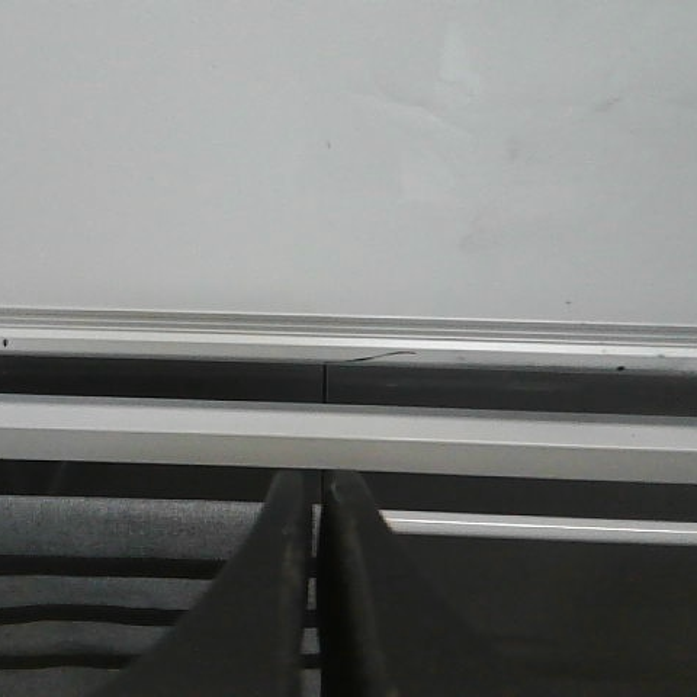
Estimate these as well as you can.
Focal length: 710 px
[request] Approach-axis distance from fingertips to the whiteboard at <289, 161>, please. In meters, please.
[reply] Something like 0.115 m.
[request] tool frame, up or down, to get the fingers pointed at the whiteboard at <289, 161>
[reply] It's up in the gripper's frame.
